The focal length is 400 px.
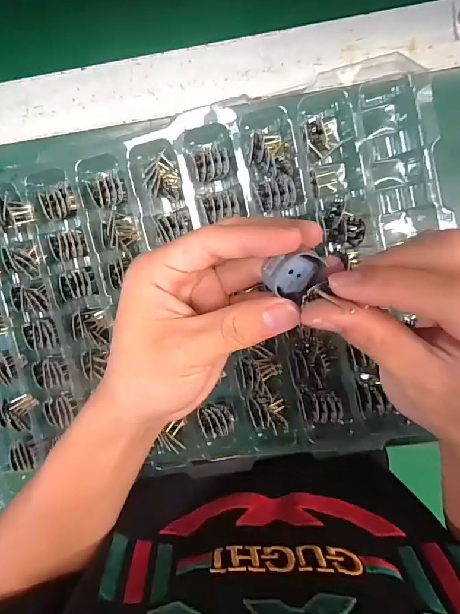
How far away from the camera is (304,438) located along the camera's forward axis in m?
0.331

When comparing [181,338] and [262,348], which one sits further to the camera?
[262,348]

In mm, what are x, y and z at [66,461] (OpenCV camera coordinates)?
(-102, 95, 245)

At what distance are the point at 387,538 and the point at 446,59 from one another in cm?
35.2

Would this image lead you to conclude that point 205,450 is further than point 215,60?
Yes

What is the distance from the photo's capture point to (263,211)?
305 mm

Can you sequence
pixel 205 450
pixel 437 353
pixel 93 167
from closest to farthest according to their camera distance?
pixel 437 353 → pixel 93 167 → pixel 205 450

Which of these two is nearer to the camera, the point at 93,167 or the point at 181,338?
the point at 181,338

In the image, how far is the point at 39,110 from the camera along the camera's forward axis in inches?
11.96

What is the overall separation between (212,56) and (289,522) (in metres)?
0.358

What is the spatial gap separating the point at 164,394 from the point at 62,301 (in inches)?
6.67

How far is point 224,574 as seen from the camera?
0.262 metres

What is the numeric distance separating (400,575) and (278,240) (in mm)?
239

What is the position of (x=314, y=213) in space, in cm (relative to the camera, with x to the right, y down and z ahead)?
(6.1, -7.0, 29.7)

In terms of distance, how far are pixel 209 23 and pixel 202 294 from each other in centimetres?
50.6

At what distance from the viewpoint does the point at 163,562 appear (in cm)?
28.0

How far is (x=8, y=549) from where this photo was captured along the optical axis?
27.1cm

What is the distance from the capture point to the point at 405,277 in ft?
0.512

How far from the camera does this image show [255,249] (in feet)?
0.578

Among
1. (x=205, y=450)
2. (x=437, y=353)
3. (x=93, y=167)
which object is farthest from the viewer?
(x=205, y=450)

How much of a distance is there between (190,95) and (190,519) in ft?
1.083

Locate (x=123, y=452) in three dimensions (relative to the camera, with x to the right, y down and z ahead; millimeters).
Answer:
(-65, 85, 238)

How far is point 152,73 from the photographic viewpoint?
0.993 feet
